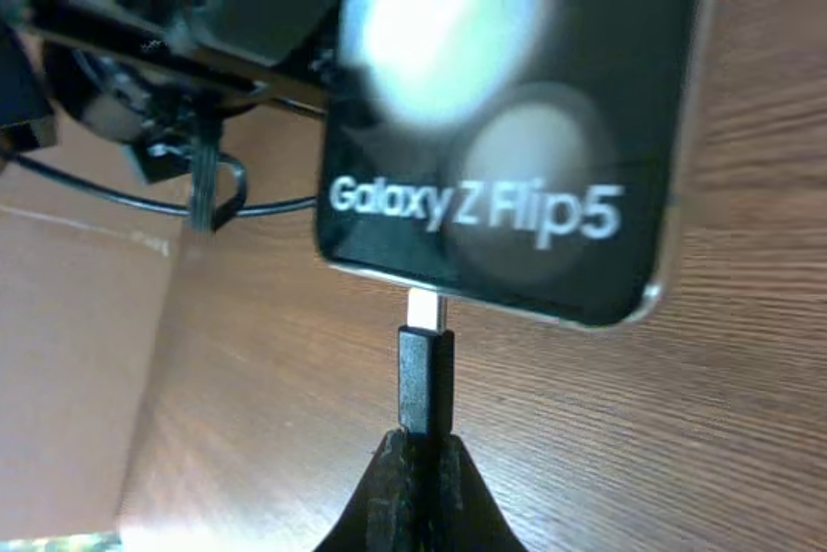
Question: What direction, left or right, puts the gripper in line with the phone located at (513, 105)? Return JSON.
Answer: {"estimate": "right"}

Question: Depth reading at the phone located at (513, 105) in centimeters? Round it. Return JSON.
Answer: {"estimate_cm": 7}

